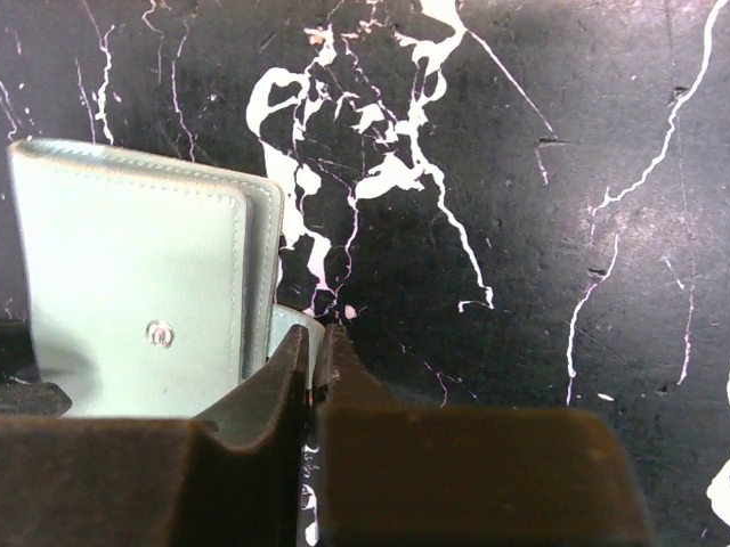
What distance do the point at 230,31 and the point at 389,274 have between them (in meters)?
0.08

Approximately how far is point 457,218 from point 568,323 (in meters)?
0.04

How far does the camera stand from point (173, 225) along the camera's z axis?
0.450 feet

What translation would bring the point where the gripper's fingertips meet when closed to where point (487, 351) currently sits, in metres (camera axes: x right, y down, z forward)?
(0.051, 0.004, 0.002)

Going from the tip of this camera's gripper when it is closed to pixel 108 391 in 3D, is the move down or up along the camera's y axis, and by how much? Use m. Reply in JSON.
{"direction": "down", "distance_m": 0.023}

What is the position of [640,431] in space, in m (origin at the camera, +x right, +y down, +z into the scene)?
(0.081, 0.047, 0.148)

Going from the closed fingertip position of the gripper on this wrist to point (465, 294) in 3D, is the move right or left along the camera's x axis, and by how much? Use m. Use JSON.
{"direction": "right", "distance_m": 0.044}

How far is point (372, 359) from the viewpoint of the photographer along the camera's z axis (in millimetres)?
162

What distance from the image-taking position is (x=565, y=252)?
133 mm

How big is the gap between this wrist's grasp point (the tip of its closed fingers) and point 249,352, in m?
0.02

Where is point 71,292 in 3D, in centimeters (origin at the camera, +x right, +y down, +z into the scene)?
(-9.6, 0.6, 15.6)

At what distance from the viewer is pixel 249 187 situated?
134mm

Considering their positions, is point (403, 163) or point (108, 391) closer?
point (403, 163)

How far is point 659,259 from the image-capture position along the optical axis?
12.8cm

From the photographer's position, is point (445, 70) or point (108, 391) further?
point (108, 391)

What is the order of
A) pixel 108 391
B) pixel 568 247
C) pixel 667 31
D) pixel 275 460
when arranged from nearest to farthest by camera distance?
1. pixel 275 460
2. pixel 667 31
3. pixel 568 247
4. pixel 108 391

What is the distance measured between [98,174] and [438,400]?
124 millimetres

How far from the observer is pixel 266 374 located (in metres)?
0.10

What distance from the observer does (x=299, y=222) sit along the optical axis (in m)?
0.15

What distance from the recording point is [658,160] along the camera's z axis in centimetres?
11.9

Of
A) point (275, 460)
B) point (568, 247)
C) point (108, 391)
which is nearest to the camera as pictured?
point (275, 460)

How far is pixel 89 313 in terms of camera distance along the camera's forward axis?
0.16 metres

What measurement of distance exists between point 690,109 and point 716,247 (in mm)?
35

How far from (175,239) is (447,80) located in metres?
0.09

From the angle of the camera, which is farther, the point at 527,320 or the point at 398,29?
the point at 527,320

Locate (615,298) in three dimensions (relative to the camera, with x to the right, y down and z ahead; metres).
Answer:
(0.067, 0.007, 0.135)

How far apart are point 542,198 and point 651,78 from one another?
0.114ft
